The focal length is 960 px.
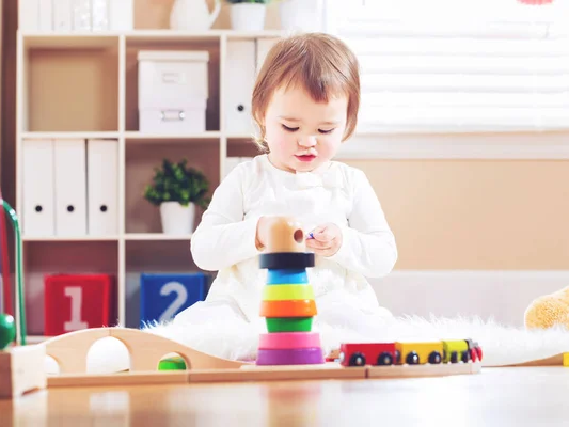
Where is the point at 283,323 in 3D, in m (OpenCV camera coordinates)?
(0.00, 0.12, 1.02)

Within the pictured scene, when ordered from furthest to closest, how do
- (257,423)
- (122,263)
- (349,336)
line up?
(122,263), (349,336), (257,423)

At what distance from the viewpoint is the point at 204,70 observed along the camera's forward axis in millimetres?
3156

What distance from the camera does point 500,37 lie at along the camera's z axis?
3.36 metres

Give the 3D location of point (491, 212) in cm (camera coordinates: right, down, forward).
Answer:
(72, 0, 334)

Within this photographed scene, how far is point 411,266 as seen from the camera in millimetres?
3299

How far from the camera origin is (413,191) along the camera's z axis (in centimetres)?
333

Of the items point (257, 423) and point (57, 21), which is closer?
point (257, 423)

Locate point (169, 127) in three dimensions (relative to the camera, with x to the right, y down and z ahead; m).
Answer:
(-0.38, -0.28, 3.16)

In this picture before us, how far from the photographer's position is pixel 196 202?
3170mm

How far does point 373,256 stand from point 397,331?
0.69 feet

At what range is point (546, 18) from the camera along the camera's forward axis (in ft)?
11.0

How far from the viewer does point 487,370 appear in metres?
1.12

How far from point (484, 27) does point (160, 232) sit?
1.34 metres

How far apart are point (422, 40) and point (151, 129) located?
1.00m

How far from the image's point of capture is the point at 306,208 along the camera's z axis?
1815 mm

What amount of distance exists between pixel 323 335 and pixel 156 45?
2.21 meters

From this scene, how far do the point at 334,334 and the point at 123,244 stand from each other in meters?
1.87

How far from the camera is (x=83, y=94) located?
132 inches

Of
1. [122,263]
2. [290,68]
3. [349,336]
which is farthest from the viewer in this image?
[122,263]

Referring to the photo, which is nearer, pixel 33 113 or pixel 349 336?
pixel 349 336

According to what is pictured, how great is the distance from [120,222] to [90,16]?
27.3 inches

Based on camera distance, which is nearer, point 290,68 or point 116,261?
point 290,68
